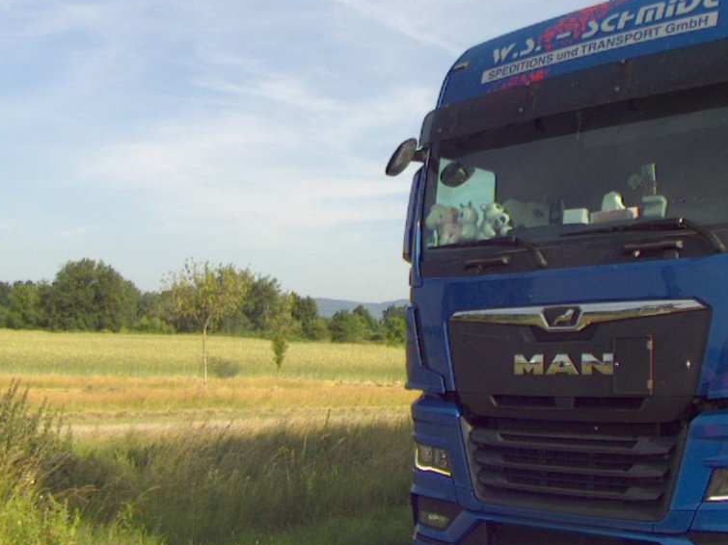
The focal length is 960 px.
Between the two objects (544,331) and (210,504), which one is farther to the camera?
(210,504)

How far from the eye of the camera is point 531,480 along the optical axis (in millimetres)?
5636

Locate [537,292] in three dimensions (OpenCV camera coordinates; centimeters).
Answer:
(99, 12, 575)

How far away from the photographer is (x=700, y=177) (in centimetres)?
742

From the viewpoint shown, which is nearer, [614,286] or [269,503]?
[614,286]

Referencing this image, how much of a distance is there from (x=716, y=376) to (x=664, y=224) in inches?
32.7

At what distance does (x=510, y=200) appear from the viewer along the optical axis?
6143mm

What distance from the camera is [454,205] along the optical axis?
20.9ft

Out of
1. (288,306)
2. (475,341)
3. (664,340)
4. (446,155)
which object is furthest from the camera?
(288,306)

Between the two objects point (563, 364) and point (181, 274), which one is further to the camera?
point (181, 274)

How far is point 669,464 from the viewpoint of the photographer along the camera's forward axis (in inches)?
204

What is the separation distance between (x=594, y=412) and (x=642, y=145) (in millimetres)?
2286

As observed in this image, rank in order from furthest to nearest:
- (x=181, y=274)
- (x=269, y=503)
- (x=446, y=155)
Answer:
1. (x=181, y=274)
2. (x=269, y=503)
3. (x=446, y=155)

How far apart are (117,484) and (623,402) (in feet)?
22.6

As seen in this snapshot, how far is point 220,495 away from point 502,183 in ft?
15.2

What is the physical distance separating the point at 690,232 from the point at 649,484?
1293mm

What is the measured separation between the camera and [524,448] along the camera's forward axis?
18.9 ft

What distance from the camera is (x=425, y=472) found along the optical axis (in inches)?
243

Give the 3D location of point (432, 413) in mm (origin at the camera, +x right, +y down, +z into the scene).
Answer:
(429, 866, 6135)

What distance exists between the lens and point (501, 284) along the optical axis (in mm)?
5893

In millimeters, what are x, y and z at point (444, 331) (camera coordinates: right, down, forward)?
(500, 367, 6164)

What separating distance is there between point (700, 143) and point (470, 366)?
2639 mm

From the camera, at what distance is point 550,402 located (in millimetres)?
5642
